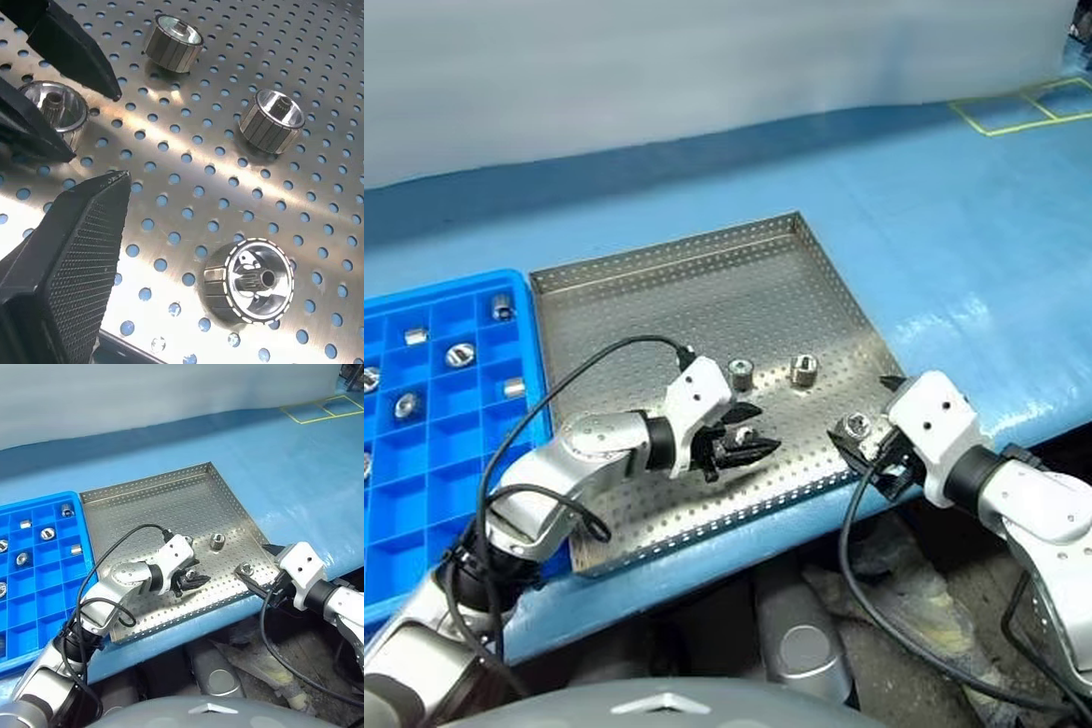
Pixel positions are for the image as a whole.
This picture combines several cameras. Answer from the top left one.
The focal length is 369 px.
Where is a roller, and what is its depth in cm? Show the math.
Location: (256, 281)
Opposite edges: (203, 280), (293, 280)
Size in pixels = 293 - 203 = 90 px
Real size: about 4.3 cm
Depth = focal length * real size / size in pixels = 369 * 4.3 / 90 = 17.6 cm
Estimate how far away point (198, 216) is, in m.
0.198
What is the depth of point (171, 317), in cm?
16.8
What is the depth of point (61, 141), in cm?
16.4
